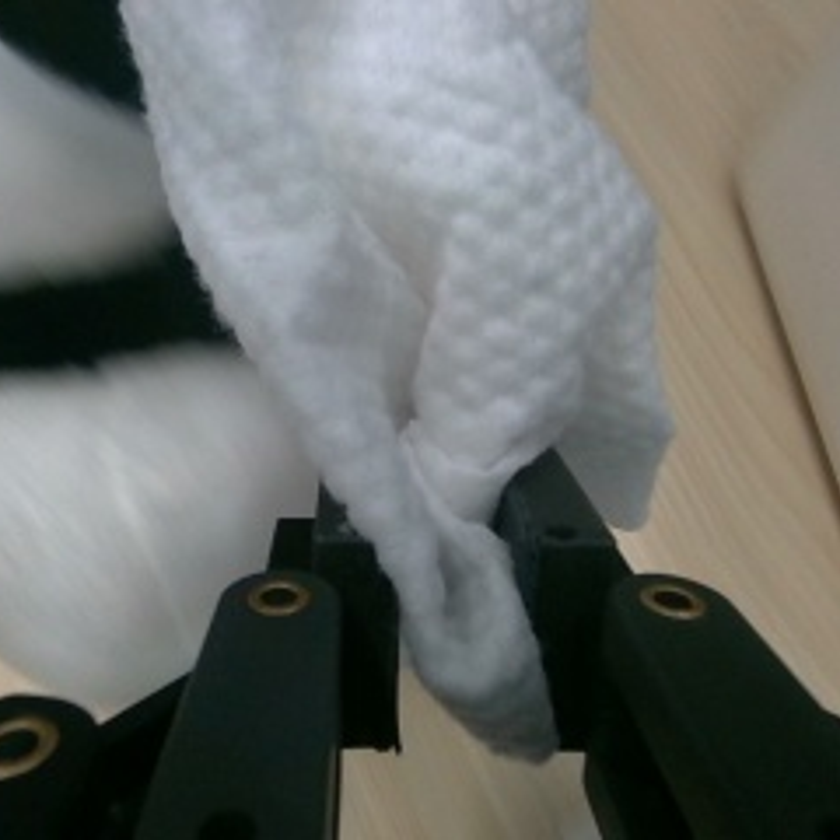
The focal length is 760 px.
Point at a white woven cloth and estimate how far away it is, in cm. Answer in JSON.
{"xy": [411, 211], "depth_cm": 7.9}
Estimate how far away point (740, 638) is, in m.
0.064
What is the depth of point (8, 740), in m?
0.057
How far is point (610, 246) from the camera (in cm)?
8.2
